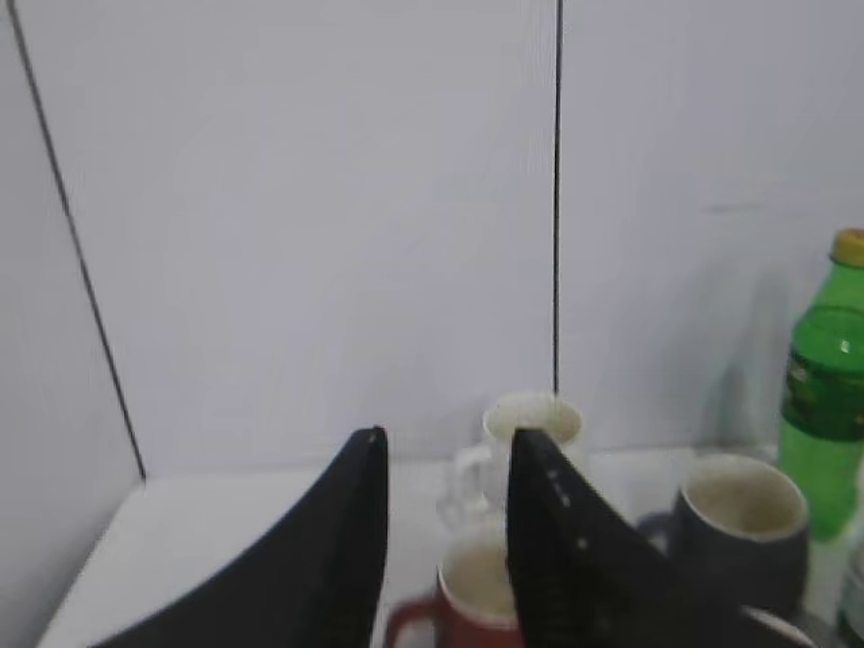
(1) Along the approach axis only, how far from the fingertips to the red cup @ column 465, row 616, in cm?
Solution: The red cup @ column 465, row 616 is 18.7 cm ahead.
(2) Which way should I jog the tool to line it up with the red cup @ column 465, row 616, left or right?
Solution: Looks like right.
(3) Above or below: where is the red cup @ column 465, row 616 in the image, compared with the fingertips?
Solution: The red cup @ column 465, row 616 appears below the fingertips in the image.
